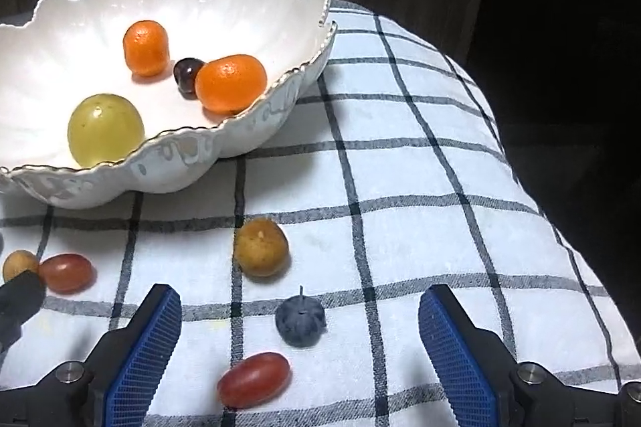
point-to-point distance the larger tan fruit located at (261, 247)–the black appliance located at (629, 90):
0.455 m.
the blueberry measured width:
0.022 m.
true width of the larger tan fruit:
0.025 m.
